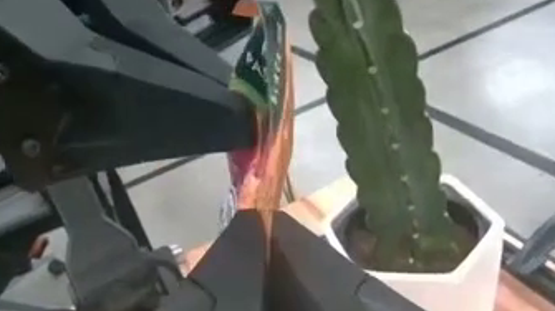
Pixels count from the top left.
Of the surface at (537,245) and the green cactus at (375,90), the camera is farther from the surface at (537,245).
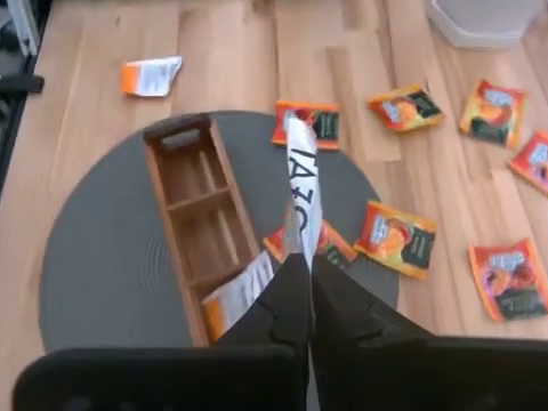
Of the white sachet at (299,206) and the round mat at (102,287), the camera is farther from the round mat.
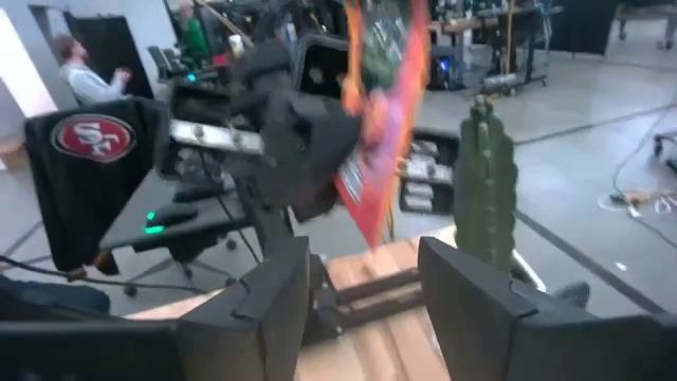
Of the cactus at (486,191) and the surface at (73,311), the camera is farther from the surface at (73,311).
